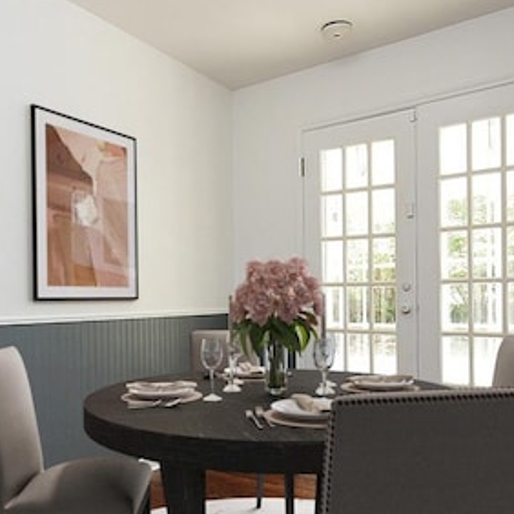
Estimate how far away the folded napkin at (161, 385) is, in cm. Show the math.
Edges: (125, 386), (197, 384)
Real span ≈ 23.4 cm
Span in pixels = √((197 - 125)² + (386 - 384)²) = 72 px
Focal length ≈ 570 px
Depth = focal length × real span / span in pixels = 570 × 23.4 / 72 = 185.2 cm
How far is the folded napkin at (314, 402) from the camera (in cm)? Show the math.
Edges: (290, 397), (331, 404)
Real span ≈ 10.9 cm
Span in pixels = √((331 - 290)² + (404 - 397)²) = 42 px
Depth = focal length × real span / span in pixels = 570 × 10.9 / 42 = 147.9 cm
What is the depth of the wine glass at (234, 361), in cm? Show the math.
Edges: (231, 332), (229, 392)
Real span ≈ 21.1 cm
Span in pixels = √((231 - 229)² + (392 - 332)²) = 60 px
Depth = focal length × real span / span in pixels = 570 × 21.1 / 60 = 200.4 cm
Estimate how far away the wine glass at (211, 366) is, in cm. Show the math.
Edges: (212, 335), (212, 401)
Real span ≈ 21.5 cm
Span in pixels = 401 - 335 = 66 px
Depth = focal length × real span / span in pixels = 570 × 21.5 / 66 = 185.7 cm
